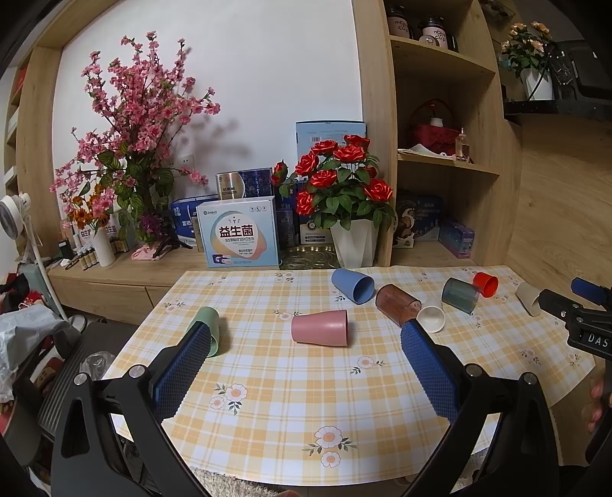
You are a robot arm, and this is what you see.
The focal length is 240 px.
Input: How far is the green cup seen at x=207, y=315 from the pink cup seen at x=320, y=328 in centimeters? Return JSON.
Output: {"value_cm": 23.4}
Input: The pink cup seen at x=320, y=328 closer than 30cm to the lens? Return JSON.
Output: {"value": false}
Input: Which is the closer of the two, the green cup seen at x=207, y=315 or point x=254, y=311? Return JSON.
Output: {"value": "green cup seen at x=207, y=315"}
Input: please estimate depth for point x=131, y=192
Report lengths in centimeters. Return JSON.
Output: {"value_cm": 84.2}
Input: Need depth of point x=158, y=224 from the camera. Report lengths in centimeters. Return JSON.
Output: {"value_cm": 93.4}
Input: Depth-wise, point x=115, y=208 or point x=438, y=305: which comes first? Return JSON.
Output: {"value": "point x=438, y=305"}
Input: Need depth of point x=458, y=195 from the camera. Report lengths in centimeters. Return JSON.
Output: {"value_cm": 84.2}
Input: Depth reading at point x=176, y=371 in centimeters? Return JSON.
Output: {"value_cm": 7.4}
